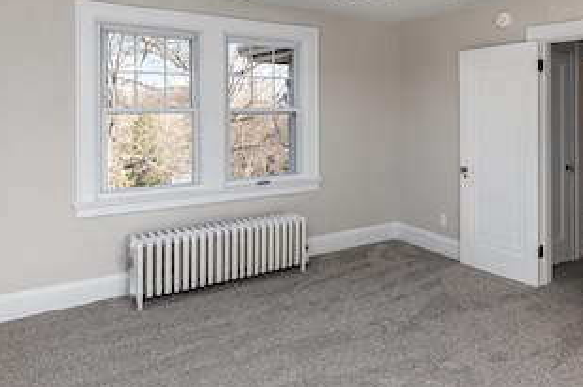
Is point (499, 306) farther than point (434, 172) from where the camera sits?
No

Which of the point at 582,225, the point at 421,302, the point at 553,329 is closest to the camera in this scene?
the point at 553,329

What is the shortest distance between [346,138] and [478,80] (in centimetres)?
148

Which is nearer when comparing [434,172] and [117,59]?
[117,59]

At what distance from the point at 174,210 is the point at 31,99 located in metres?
1.33

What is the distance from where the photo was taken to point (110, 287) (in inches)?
176

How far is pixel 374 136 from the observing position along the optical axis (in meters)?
5.49

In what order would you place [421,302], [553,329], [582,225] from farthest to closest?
[582,225] → [421,302] → [553,329]

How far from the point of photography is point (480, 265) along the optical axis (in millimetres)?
4659

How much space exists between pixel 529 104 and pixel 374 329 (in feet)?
7.10

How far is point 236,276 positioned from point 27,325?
142 cm

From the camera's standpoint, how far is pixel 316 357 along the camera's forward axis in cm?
327

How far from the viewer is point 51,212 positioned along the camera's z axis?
13.9 feet

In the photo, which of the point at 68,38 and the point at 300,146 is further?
the point at 300,146

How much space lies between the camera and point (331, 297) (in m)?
4.20

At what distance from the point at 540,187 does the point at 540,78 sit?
0.91 m

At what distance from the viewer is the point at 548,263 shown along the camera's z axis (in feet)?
13.8

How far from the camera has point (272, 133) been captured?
511 cm

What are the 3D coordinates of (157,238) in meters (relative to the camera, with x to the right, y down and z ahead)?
(-0.96, 0.31, 4.28)

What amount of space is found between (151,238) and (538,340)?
2.84 meters

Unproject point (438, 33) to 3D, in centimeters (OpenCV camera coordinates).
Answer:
(147, -160, 490)

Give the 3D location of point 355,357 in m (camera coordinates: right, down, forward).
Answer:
(0.40, 0.95, 3.22)

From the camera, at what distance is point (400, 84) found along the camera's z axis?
216 inches
